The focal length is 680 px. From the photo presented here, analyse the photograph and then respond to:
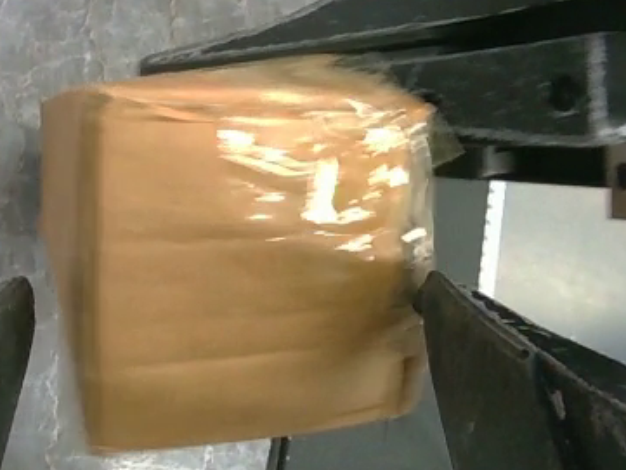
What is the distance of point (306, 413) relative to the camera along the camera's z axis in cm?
14.9

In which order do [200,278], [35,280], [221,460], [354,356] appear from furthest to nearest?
[221,460] > [35,280] > [354,356] > [200,278]

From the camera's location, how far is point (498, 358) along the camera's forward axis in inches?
4.38

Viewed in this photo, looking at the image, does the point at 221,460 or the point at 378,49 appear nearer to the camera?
the point at 378,49

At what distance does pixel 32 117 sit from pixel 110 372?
263mm

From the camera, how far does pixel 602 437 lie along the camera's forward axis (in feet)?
0.27

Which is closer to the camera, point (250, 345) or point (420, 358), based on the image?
point (250, 345)

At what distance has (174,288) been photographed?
0.424 ft

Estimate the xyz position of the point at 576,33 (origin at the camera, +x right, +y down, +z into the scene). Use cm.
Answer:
(5.5, -4.3, 14.9)

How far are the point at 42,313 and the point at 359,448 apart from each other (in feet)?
0.65

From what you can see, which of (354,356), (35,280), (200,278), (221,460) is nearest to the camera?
(200,278)

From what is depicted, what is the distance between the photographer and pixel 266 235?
0.14m

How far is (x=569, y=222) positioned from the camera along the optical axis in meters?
0.50

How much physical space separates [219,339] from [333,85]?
5.9 cm

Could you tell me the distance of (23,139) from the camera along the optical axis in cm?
34.4

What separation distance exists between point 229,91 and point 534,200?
40.0 cm

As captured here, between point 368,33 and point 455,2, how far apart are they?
2.1 centimetres

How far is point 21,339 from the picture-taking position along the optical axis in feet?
0.46

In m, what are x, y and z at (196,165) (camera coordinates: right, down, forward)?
(-0.022, -0.013, 0.127)

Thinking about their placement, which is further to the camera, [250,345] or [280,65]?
[280,65]

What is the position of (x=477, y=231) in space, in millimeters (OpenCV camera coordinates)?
(107, -3, 466)

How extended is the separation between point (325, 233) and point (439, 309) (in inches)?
1.08

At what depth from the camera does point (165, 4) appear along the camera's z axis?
389 mm
